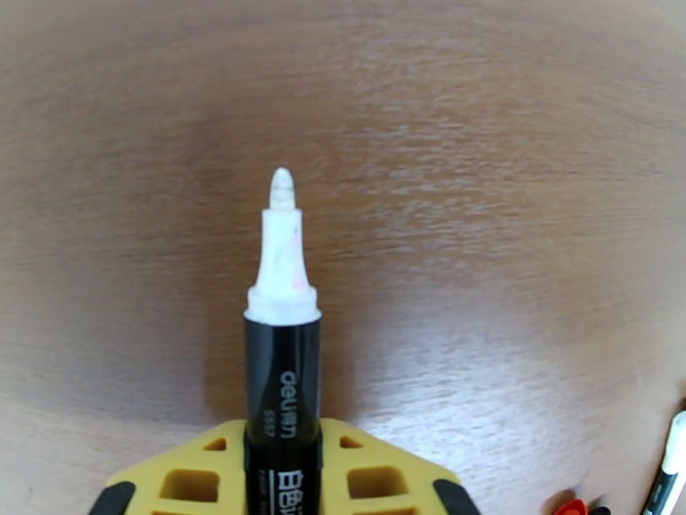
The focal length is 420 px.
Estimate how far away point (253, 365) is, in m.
0.070
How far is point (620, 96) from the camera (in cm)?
9.7
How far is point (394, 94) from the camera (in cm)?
9.9
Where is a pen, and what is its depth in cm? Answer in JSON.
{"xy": [281, 316], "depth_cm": 6.8}
